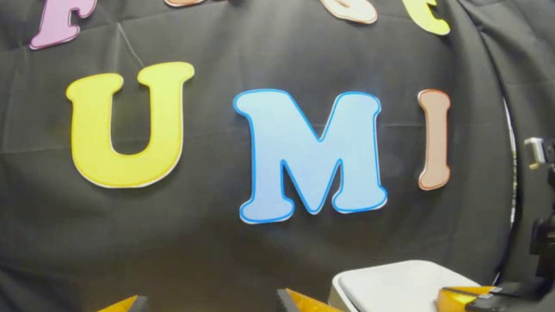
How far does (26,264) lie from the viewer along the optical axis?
0.476m

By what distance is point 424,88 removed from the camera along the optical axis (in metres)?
0.784

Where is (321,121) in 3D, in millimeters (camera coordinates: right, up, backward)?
(114, 98, -691)

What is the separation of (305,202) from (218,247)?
24.0 centimetres

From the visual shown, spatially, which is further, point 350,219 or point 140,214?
point 350,219

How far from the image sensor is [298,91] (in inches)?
27.14

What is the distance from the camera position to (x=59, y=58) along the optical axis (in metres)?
0.571

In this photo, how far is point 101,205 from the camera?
0.555 metres

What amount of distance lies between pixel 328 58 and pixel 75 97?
2.288ft

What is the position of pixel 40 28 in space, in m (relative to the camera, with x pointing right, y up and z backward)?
(-0.746, 0.532, -0.577)

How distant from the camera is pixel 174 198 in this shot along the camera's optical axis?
59.8 centimetres

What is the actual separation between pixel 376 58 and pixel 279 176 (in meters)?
0.512

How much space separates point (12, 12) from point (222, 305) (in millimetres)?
1400

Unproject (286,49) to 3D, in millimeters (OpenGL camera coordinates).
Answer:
(40, 328, -703)

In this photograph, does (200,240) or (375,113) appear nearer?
(200,240)

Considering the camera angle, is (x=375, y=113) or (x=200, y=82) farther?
(x=375, y=113)

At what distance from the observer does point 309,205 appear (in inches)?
25.45

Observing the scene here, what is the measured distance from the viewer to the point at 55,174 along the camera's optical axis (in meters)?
0.533

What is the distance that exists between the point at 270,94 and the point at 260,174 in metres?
0.225

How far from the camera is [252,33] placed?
69.4 centimetres

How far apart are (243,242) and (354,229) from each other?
294 millimetres
